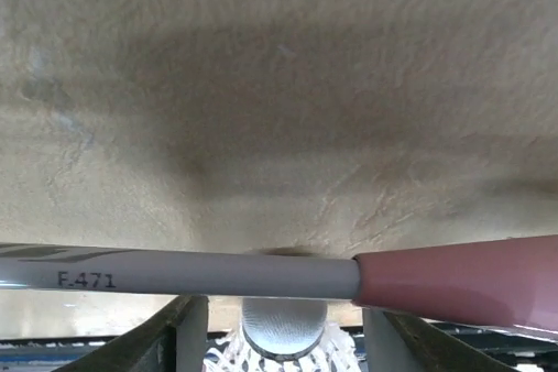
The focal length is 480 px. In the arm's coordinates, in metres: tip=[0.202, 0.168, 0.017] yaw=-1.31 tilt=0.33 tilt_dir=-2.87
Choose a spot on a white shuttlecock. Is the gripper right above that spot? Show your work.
White shuttlecock: pixel (286, 356)
Going straight down, the gripper lands at: (285, 294)
Gap right in the image ≈ 0.000 m
Gap up in the image ≈ -0.004 m
Image right, in the arm's axes = (cos(yaw), sin(yaw)) = (cos(-1.31), sin(-1.31)) = (0.258, -0.966)
Image up, in the arm's axes = (-sin(yaw), cos(yaw)) = (0.966, 0.258)
Move = gap right * image right + gap up * image up = 0.000 * (0.258, -0.966) + (-0.004) * (0.966, 0.258) = (-0.004, -0.001) m
Target = tip + move = (0.202, 0.168) + (-0.004, -0.001) = (0.198, 0.167) m
Distance to move = sqrt((-0.004)^2 + (-0.001)^2) = 0.004 m
Lined up (within 0.02 m)? 0.004 < 0.02, so yes
